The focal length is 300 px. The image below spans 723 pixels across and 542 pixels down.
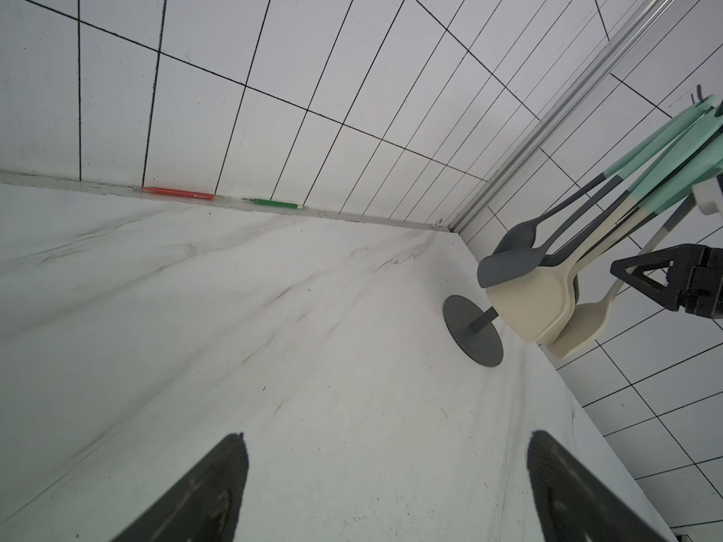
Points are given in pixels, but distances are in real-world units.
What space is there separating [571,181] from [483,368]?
433 millimetres

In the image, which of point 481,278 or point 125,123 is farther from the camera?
point 481,278

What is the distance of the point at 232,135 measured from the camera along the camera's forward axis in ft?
1.25

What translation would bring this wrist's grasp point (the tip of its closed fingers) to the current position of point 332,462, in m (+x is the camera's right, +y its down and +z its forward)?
(-0.032, 0.111, 0.181)

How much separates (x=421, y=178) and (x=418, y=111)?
0.15m

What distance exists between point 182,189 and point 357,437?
350mm

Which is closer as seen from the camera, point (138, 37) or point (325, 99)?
point (138, 37)

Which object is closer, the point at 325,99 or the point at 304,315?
the point at 304,315

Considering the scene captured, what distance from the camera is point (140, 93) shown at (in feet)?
1.01

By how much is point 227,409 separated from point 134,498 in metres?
0.07

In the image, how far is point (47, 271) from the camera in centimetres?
25.3

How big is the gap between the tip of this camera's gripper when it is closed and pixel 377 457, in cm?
23.9

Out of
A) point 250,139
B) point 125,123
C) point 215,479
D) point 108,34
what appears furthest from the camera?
point 250,139

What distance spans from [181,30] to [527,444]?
24.31 inches

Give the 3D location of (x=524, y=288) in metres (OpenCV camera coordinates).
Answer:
(0.229, 0.023, 0.409)

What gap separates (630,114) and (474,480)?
2.177ft

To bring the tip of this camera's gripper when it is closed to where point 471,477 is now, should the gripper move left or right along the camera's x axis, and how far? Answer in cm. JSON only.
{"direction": "right", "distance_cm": 12.2}

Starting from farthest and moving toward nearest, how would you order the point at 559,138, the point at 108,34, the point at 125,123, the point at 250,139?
the point at 559,138
the point at 250,139
the point at 125,123
the point at 108,34

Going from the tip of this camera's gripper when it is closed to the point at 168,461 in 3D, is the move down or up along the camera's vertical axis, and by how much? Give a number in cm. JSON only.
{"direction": "down", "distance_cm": 7.3}

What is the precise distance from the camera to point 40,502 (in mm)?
183

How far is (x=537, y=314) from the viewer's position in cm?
39.7

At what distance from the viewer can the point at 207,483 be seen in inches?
3.03

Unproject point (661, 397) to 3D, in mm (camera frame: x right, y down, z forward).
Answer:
(551, 218, 517)

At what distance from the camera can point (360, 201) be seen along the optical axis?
586 millimetres

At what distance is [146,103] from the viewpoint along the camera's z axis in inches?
12.47

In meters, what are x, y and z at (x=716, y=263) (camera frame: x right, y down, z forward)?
(0.352, -0.008, 0.275)

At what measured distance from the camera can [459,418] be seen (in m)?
0.39
